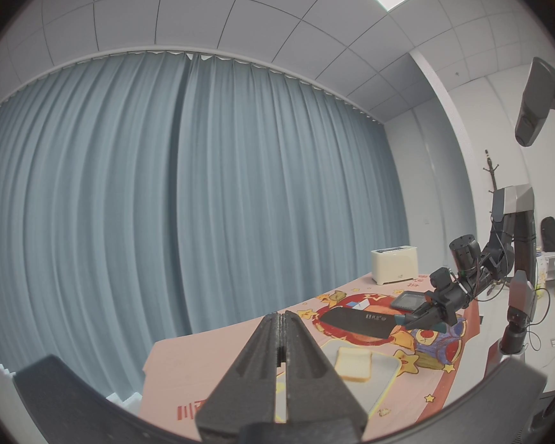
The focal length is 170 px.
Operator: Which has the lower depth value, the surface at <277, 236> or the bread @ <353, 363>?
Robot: the bread @ <353, 363>
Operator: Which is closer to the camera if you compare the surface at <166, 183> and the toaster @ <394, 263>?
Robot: the toaster @ <394, 263>
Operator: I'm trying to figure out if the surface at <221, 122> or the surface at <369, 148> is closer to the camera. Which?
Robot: the surface at <221, 122>
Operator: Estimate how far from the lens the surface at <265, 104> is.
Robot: 1.37 m
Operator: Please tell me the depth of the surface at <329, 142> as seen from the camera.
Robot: 1.68 m
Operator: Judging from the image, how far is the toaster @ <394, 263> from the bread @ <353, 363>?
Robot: 0.60 m
